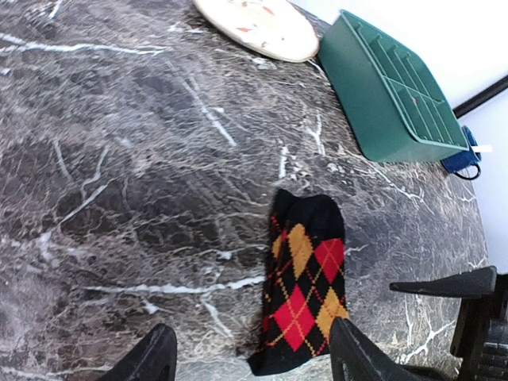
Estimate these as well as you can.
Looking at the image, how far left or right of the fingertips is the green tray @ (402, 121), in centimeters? right by 17.6 cm
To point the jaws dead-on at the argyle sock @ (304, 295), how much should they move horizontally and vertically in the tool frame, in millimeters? right by 46 mm, down by 83 mm
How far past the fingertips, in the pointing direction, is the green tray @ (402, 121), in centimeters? 21.9 cm
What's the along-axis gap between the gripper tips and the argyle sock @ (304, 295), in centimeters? 10.0 cm
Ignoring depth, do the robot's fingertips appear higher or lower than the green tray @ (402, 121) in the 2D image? lower
